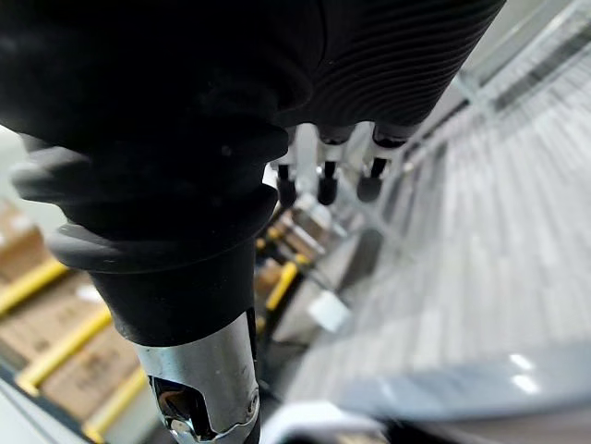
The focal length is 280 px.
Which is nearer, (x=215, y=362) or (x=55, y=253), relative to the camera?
(x=55, y=253)

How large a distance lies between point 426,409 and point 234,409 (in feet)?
0.38

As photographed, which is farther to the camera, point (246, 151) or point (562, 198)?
point (562, 198)

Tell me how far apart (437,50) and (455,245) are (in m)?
1.20

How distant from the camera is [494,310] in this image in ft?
2.56

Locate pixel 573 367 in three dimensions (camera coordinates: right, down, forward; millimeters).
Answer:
(126, 60, 119)

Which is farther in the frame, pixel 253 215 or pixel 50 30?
pixel 253 215

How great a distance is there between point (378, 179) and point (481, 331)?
0.84 meters

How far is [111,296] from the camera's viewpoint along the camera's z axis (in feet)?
0.23

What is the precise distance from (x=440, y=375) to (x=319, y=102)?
162mm

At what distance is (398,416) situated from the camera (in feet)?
0.53

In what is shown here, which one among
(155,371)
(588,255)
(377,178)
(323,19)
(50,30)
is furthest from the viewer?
(588,255)

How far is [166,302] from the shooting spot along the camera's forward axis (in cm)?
7.3

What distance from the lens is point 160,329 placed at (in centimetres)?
7.7

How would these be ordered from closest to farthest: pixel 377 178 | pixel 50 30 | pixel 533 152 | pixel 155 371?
pixel 50 30 → pixel 155 371 → pixel 377 178 → pixel 533 152

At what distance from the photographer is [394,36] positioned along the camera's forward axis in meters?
0.06

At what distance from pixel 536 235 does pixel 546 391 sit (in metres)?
0.97

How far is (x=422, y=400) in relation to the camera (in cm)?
15.6

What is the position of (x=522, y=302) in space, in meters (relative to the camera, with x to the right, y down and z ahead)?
(0.622, 0.185, 0.735)

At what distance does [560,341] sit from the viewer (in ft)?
1.96

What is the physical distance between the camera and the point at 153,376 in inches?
3.39

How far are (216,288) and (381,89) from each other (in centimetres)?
7.5

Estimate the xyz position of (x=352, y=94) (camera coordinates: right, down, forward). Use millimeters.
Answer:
(19, -41, 84)
